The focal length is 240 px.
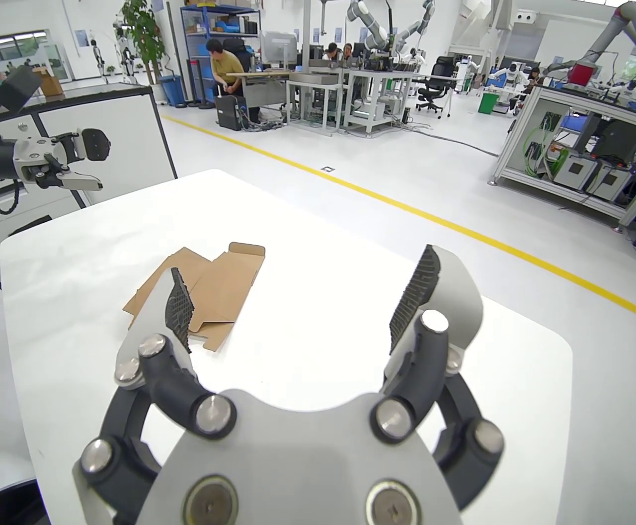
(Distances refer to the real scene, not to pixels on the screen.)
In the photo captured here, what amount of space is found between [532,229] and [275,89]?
3.795m

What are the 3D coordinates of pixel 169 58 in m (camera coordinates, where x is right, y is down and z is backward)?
(-2.514, -3.761, -4.270)

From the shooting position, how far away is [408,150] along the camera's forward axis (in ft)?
10.013

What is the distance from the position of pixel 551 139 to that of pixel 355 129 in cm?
250.3

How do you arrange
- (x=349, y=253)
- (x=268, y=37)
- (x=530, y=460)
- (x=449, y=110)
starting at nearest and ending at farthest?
(x=530, y=460)
(x=349, y=253)
(x=268, y=37)
(x=449, y=110)

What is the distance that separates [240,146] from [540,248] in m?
3.173

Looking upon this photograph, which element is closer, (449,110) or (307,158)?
(307,158)

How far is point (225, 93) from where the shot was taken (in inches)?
141.02

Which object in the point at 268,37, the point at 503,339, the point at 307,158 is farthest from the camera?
the point at 268,37

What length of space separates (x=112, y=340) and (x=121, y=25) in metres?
6.731

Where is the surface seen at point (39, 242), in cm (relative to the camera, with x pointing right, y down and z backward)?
(-58.5, -3.6, -50.3)

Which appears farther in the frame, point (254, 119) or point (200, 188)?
point (254, 119)

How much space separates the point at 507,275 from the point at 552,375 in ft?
4.666

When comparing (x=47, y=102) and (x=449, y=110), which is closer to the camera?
(x=47, y=102)

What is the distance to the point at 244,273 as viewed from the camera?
1.454ft

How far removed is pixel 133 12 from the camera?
144.01 inches

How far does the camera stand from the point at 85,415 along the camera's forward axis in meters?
0.269

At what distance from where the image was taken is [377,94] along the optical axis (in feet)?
10.360

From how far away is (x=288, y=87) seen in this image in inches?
139.52

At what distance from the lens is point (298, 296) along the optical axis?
1.363ft

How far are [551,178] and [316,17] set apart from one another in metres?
4.196

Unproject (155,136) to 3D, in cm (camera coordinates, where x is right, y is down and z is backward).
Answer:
(-58.3, -47.6, -92.3)

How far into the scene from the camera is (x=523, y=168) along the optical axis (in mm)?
2184
